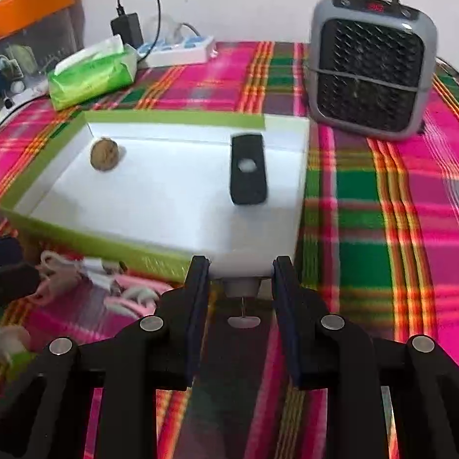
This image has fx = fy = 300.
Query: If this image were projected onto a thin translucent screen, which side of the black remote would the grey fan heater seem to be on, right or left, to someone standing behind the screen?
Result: Left
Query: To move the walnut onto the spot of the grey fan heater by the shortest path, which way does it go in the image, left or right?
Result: Right
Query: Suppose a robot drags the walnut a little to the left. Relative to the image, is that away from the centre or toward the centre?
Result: Away from the centre
